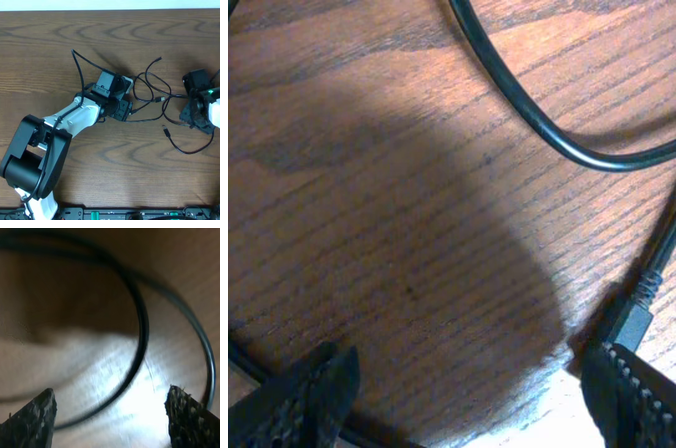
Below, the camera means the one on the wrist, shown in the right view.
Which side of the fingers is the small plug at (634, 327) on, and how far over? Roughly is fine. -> For the small plug at (634, 327): 4 cm to the right.
